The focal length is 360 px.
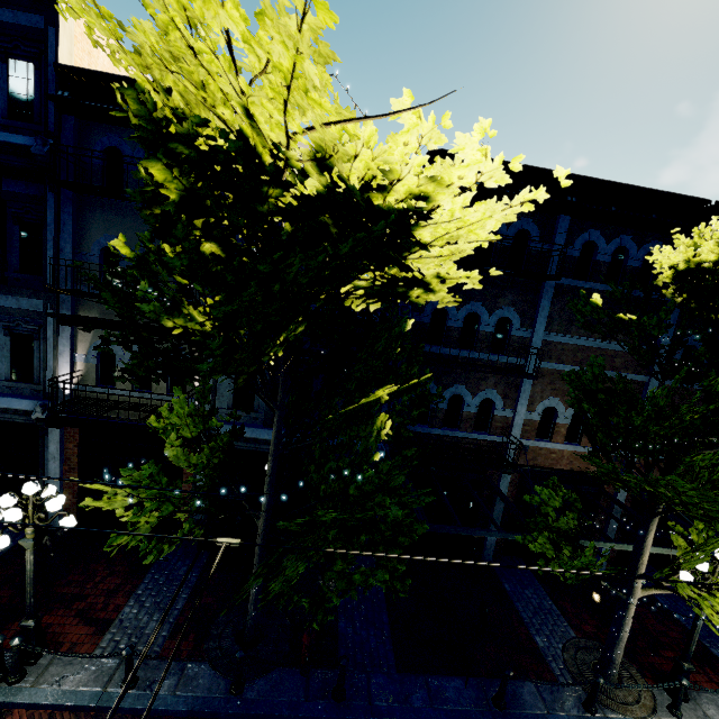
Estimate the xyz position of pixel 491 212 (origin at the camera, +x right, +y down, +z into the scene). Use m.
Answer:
(1.31, -1.45, 3.56)

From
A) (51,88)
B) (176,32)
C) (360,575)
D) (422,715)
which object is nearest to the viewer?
(176,32)

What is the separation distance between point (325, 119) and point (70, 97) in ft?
34.3

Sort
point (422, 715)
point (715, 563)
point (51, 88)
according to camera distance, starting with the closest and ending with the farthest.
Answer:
point (422, 715) < point (715, 563) < point (51, 88)

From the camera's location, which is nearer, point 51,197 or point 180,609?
point 180,609

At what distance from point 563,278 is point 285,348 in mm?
8609

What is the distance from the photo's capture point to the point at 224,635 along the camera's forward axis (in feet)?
26.3

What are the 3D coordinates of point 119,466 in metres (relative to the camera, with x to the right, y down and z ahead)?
(-7.14, 3.19, 10.70)

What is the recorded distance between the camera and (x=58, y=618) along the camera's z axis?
789cm

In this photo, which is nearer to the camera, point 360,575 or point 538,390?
point 360,575

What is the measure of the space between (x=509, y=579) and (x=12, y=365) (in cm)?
1581

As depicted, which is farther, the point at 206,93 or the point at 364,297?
the point at 364,297

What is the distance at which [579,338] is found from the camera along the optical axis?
35.6ft

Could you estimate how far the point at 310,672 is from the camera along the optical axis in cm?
753

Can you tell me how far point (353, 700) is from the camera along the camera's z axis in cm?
712

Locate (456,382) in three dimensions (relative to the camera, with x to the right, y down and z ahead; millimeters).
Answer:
(2938, 696, 10867)

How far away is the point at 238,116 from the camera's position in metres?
2.91

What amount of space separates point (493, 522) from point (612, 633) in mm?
3329

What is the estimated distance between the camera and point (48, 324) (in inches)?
383

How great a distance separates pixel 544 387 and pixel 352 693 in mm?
9130

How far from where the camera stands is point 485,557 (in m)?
11.8

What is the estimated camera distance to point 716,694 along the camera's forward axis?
27.4ft

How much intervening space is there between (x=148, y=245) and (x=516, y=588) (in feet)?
41.8
